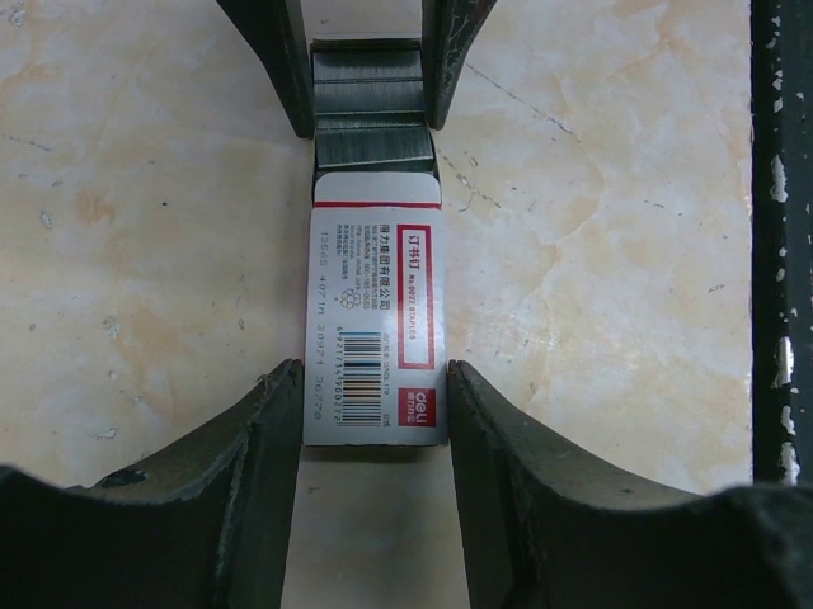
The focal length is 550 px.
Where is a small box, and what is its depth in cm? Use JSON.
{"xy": [375, 301], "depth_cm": 15.1}
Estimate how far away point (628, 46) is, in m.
0.201
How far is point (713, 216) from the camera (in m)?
0.178
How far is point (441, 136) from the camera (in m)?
0.185
